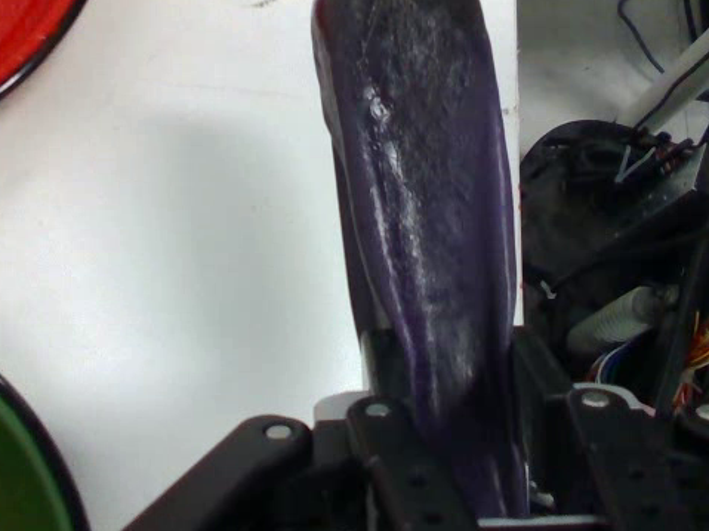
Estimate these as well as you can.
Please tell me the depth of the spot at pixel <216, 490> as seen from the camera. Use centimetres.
Around 13.1 cm.
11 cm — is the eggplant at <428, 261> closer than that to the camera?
No
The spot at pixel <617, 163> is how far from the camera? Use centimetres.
Somewhere near 80.8 cm.
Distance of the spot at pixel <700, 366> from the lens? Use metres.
Close to 0.632 m.
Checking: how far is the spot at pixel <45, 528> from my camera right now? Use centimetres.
Depth: 26.7 cm.
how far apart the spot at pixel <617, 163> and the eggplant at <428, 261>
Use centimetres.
Straight line: 66.2 cm.
